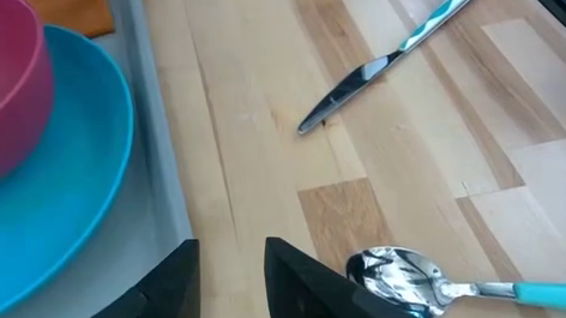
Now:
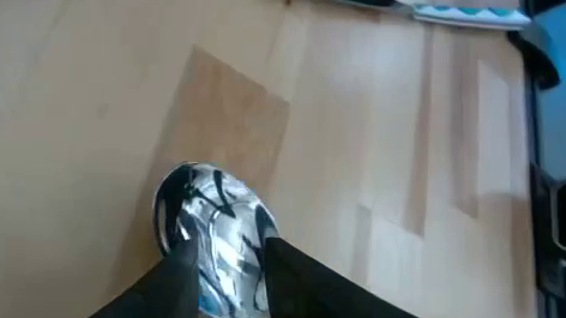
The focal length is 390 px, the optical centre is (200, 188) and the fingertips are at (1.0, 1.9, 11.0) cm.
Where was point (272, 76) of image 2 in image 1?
[346, 170]
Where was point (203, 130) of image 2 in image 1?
[333, 231]
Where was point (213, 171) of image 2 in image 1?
[362, 252]
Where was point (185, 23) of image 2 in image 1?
[284, 185]
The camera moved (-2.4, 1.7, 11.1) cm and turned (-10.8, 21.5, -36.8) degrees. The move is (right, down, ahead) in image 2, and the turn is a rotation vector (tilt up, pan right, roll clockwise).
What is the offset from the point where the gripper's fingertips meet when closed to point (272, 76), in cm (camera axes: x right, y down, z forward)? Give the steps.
Match in image 1: (346, 170)
Lens distortion: small
Corrected for the turn = (346, 170) rotated by (10.8, -21.5, 36.8) degrees = (208, 145)
Parallax in y = 145 - 76 = 69 px
Pixels from centre = 145 - 188 = -43 px
Depth = (focal length * move down - pixels from centre * move ahead) / parallax = (390 * 1.7 - (-43) * 11.1) / 69 = (663 - (-477.3)) / 69 = 1140.3 / 69 = 16.5 cm
Right of the camera = (x - centre x) * depth / focal length = (272 - 200) * 16.5 / 390 = 3.0 cm
Down from the camera = (y - centre y) * depth / focal length = (76 - 188) * 16.5 / 390 = -4.7 cm
Offset = (right, down, depth) - fingertips = (3.0, -4.7, 16.5) - (1.0, 1.9, 11.0) = (2.0, -6.6, 5.5) cm
Would closing now pinch that exact spot? no
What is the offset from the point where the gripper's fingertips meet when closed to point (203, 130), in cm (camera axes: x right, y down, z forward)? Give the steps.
Match in image 1: (333, 231)
Lens distortion: small
Corrected for the turn = (333, 231) rotated by (10.8, -21.5, 36.8) degrees = (164, 184)
Parallax in y = 184 - 130 = 54 px
Pixels from centre = 184 - 188 = -4 px
Depth = (focal length * move down - pixels from centre * move ahead) / parallax = (390 * 1.7 - (-4) * 11.1) / 54 = (663 - (-44.4)) / 54 = 707.4 / 54 = 13.1 cm
Right of the camera = (x - centre x) * depth / focal length = (203 - 200) * 13.1 / 390 = 0.1 cm
Down from the camera = (y - centre y) * depth / focal length = (130 - 188) * 13.1 / 390 = -1.9 cm
Offset = (right, down, depth) - fingertips = (0.1, -1.9, 13.1) - (1.0, 1.9, 11.0) = (-0.9, -3.8, 2.1) cm
Would closing now pinch that exact spot? no
